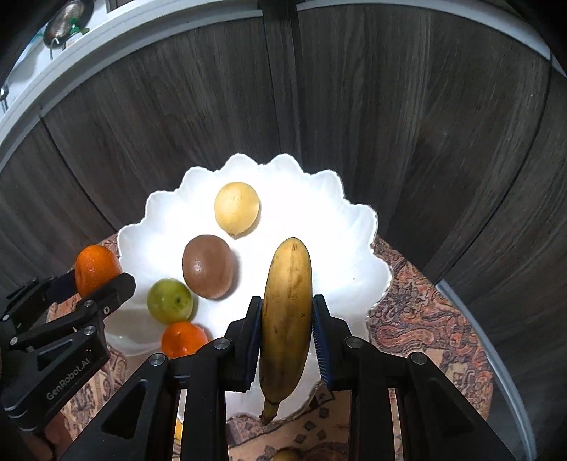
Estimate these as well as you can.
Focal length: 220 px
Please tell me the depth of the point at [339, 365] as seen from the camera. (Unit: inches) 2.7 inches.
What distance separates the point at [246, 200] from the camera, in inches? 9.4 inches.
what's the real distance the point at [245, 301] to the point at [163, 161]
(Unit: inches) 11.5 inches.
Which is nearest the camera out of the point at [157, 130] and the point at [354, 332]? The point at [354, 332].
Between the point at [157, 130] and the point at [155, 369], how far is it, in inches? 14.3 inches.
What's the range from the camera to the point at [155, 369], in inches? 2.2 inches.
The point at [163, 161] and the point at [245, 301]: which is further from the camera? The point at [163, 161].
In the actual world, the point at [246, 200] is how far from the point at [339, 365], in inches? 8.0 inches.
